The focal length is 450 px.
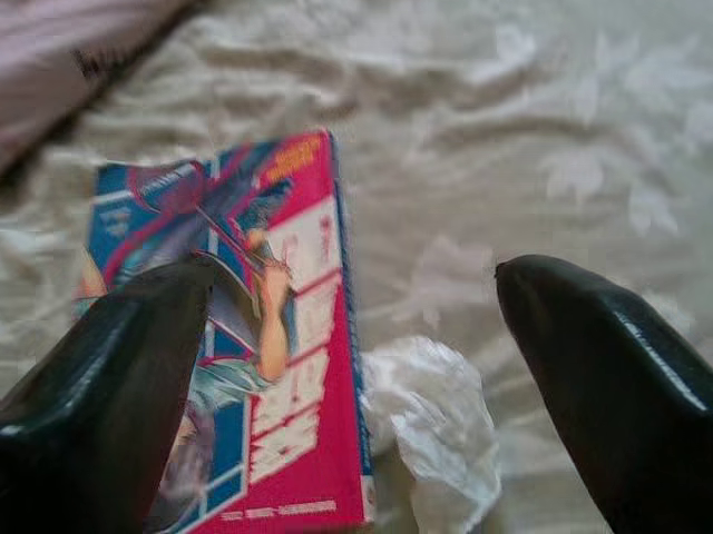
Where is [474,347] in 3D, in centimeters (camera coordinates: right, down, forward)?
(5.7, 3.9, 21.5)

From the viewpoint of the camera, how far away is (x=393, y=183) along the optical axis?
0.871ft

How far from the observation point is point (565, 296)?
0.076 meters

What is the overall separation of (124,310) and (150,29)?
36.9 centimetres

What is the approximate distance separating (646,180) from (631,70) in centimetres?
8.2

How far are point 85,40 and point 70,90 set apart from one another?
3.8 cm

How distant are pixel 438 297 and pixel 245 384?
4.11 inches

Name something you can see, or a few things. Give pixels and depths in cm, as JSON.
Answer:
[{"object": "crumpled white wrapper", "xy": [437, 418], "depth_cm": 18.9}]

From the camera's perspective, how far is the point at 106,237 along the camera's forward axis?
26.8 centimetres

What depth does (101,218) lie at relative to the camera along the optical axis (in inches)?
10.76

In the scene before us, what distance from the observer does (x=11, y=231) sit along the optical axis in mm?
298

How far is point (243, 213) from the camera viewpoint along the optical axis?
0.857 feet

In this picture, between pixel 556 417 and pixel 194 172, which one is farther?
pixel 194 172

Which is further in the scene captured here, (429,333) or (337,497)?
(429,333)

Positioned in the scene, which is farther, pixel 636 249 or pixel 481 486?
pixel 636 249

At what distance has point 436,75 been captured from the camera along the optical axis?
294mm

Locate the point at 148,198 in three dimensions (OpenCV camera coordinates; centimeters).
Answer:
(-12.9, -4.2, 27.9)

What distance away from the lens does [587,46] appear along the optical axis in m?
0.285
